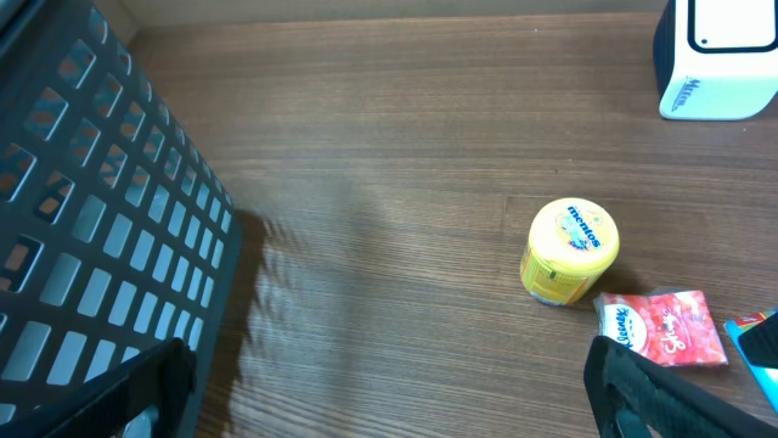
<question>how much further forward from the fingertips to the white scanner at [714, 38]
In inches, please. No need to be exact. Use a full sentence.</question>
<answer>In the gripper's forward direction, the gap from the tips to the white scanner at [714, 38] measures 13 inches.</answer>
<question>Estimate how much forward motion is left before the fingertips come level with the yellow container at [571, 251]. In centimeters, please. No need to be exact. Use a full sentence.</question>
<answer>Projected onto the approach axis, the distance from the fingertips to the yellow container at [571, 251] comes to 15 centimeters.</answer>
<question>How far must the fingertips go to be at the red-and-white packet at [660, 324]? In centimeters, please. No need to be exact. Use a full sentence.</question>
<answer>The gap from the gripper tips to the red-and-white packet at [660, 324] is around 28 centimeters.</answer>
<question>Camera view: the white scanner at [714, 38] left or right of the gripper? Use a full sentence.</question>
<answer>The white scanner at [714, 38] is positioned to the gripper's right.</answer>
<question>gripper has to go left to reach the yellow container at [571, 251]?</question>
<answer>No.</answer>
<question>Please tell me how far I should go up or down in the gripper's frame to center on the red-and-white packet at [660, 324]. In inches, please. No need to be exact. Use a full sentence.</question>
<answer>In gripper coordinates, the vertical correction needed to align with the red-and-white packet at [660, 324] is 5 inches down.</answer>
